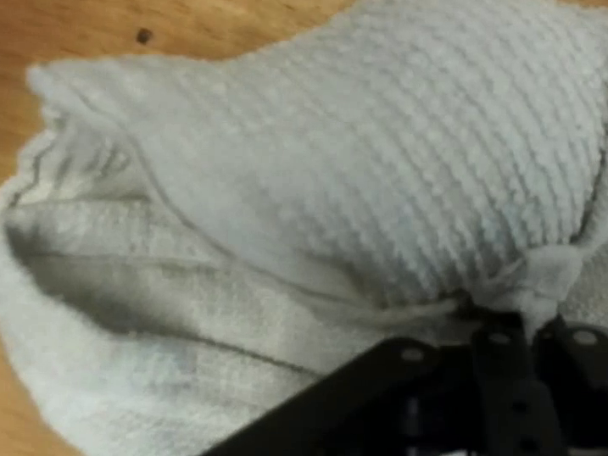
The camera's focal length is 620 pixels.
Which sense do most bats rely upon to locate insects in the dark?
Most insect-eating bats rely upon hearing, using the echoes of their own calls.

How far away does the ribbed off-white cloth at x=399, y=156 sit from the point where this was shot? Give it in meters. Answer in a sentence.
The distance from the camera to the ribbed off-white cloth at x=399, y=156 comes out to 0.129 m.

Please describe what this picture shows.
A black gripper is at a bunched part of a pale, ribbed cloth that lies folded on a brown wooden surface.

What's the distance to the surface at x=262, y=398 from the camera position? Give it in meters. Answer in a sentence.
In this image, the depth of the surface at x=262, y=398 is roughly 0.151 m.

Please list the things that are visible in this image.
A pale ribbed cloth, a black gripper, a wooden surface

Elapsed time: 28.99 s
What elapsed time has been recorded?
28.99 s

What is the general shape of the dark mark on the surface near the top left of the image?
A small, roughly round spot

